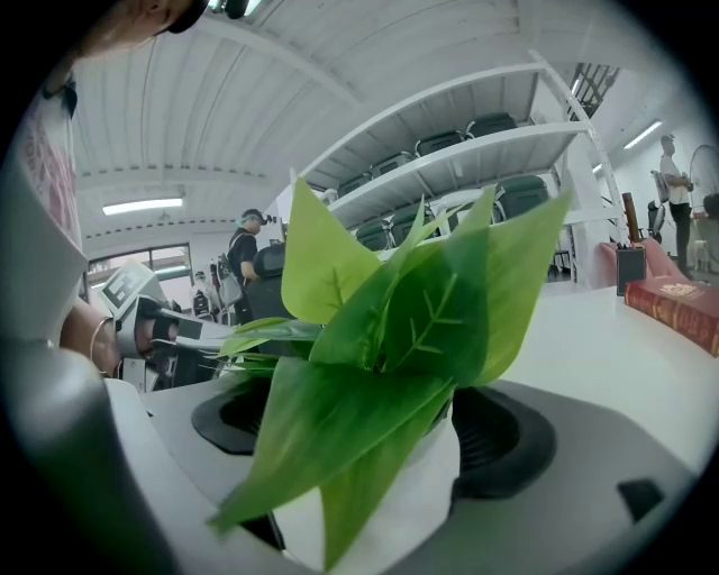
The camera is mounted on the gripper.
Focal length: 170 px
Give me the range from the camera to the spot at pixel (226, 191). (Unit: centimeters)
Roughly 227.2 cm.
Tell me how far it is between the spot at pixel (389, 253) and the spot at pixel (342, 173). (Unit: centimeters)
Roughly 100.8 cm.
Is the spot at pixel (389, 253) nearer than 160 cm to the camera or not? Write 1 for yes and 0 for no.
1
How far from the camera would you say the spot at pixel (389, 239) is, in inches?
Roughly 44.1 in.
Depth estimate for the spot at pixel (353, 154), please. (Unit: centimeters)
Roughly 113.0 cm.
